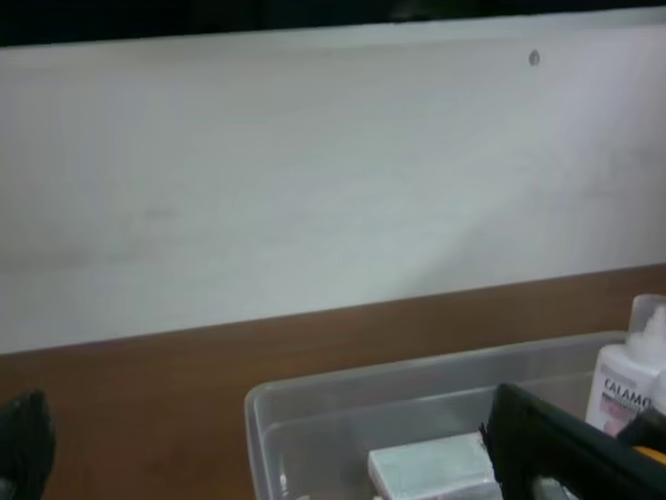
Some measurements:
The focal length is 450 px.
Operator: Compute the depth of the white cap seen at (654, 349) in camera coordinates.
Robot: 31.0 centimeters.
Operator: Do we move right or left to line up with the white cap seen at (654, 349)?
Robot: Right.
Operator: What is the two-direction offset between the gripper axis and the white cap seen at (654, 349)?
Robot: 26.5 centimeters to the right, then 12.6 centimeters down.
